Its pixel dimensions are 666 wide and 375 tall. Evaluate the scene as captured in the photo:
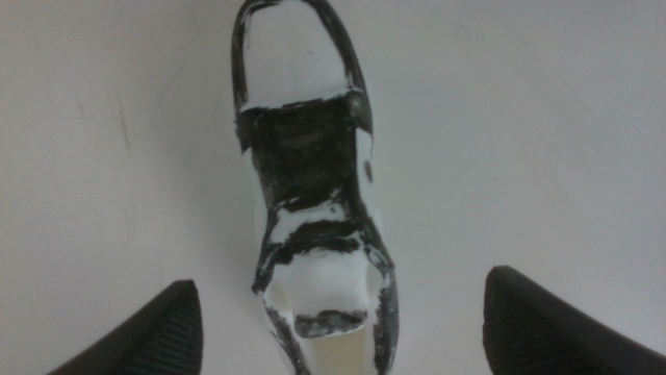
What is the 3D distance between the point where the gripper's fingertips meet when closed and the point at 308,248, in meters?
0.032

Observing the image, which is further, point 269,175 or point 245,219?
point 245,219

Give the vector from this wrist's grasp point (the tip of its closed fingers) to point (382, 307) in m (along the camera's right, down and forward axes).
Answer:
(0.011, 0.010, 0.034)

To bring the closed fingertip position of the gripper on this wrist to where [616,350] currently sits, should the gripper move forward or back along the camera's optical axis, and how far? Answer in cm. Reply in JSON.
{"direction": "back", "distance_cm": 4.0}

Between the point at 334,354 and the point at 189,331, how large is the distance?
0.210ft

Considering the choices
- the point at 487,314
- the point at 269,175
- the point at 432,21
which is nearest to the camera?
the point at 487,314

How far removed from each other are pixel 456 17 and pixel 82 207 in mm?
181

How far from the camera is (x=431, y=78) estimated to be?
7.92 inches

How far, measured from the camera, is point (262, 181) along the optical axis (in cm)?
15.7

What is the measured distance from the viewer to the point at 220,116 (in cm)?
20.3

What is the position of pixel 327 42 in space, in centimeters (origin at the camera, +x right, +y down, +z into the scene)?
(-0.4, -5.2, 16.5)

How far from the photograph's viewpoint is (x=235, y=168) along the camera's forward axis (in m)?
0.206

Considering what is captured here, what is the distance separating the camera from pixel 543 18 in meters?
0.199

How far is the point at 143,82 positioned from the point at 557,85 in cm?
17.7

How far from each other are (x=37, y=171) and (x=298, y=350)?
0.463 feet

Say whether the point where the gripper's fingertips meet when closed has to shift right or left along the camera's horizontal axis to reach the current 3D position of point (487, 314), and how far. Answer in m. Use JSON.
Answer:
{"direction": "right", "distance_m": 0.034}

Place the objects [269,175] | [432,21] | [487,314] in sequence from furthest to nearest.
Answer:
[432,21], [269,175], [487,314]

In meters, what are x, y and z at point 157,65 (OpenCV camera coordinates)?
(-0.077, -0.053, 0.201)

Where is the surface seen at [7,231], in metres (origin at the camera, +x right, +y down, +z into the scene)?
(-0.147, 0.019, 0.210)

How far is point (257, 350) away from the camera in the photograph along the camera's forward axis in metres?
0.216

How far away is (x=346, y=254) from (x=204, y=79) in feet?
0.348

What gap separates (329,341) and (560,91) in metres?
0.142

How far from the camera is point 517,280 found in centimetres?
10.8

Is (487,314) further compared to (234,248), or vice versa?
(234,248)

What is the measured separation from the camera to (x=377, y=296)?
0.489ft

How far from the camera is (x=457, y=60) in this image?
0.201 metres

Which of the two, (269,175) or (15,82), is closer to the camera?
(269,175)
